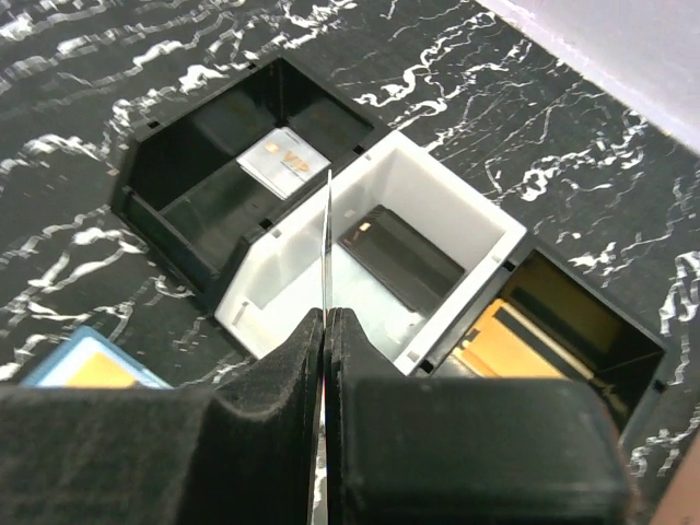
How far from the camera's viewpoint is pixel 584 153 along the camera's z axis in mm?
438

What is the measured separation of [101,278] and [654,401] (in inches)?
15.09

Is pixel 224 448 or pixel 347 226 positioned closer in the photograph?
pixel 224 448

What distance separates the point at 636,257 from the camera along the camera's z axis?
38.9cm

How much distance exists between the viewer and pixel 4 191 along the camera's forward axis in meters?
0.347

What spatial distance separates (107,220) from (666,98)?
57.8 centimetres

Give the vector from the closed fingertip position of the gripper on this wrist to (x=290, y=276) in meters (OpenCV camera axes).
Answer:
(-0.037, -0.010, 0.175)

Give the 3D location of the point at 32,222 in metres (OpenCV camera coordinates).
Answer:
(-0.254, -0.035, 0.339)

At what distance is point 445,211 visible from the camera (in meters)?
0.323

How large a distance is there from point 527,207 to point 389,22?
0.900 ft

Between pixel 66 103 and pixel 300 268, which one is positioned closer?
pixel 300 268

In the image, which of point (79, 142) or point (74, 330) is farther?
point (79, 142)

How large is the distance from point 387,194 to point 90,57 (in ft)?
1.082

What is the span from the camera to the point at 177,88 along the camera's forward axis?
0.416 m

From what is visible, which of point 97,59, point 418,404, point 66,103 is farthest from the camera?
point 97,59

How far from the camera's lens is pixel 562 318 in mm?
319

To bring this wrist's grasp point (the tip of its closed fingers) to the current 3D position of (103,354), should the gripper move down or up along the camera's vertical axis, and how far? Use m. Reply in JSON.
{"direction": "down", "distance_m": 0.044}

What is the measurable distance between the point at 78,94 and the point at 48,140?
2.27 inches

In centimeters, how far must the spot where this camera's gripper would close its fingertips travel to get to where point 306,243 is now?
16.0

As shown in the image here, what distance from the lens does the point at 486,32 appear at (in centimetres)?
50.7

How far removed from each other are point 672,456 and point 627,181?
25.7 centimetres

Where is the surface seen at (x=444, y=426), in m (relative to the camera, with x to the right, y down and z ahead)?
(0.007, 0.012, 0.032)

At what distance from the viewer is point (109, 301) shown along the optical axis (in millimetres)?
318

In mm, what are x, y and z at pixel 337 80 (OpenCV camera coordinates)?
(-14, -193, 444)

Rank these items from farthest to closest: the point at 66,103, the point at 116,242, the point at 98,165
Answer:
1. the point at 66,103
2. the point at 98,165
3. the point at 116,242

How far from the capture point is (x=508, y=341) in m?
0.334

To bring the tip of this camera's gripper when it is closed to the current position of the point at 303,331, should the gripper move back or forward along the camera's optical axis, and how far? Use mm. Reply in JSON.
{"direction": "back", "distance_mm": 36}
